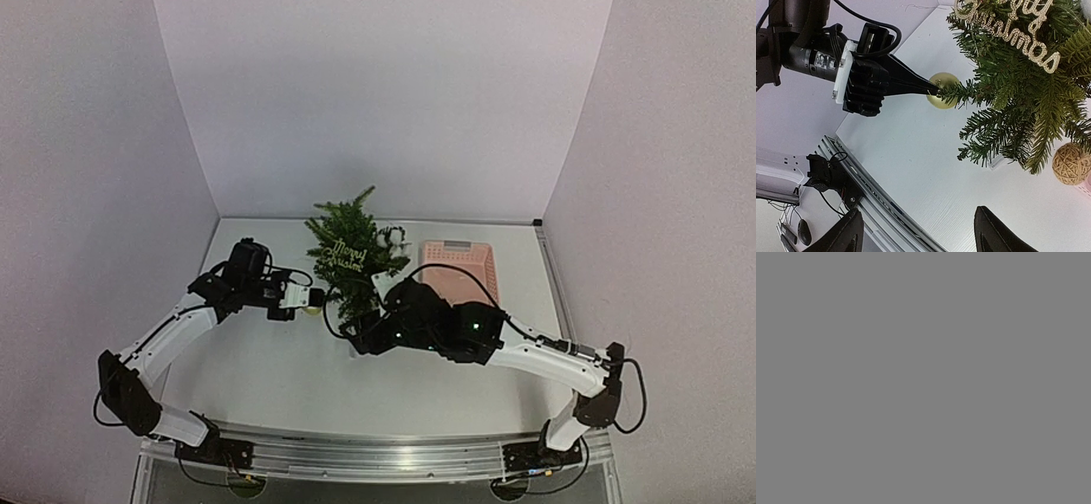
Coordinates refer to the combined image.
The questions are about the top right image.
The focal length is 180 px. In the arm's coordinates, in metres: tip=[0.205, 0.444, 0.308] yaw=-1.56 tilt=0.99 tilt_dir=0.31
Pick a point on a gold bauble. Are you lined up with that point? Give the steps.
Gold bauble: at (941, 102)
Where the gripper would land if it went straight down: (979, 208)
Gap right in the picture ≈ -0.008 m
Gap up in the picture ≈ 0.136 m
Picture right, in the arm's axes = (cos(yaw), sin(yaw)) = (cos(-1.56), sin(-1.56)) = (0.011, -1.000)
Picture up, in the arm's axes = (-sin(yaw), cos(yaw)) = (1.000, 0.011)
Move = gap right × picture right + gap up × picture up = -0.008 × (0.011, -1.000) + 0.136 × (1.000, 0.011) = (0.136, 0.009) m
Target = tip + move = (0.205, 0.444) + (0.136, 0.009) = (0.341, 0.453) m
Distance to move = √(0.136² + 0.009²) = 0.136 m
Lined up (within 0.02 m)? 0.136 ≥ 0.02, so no
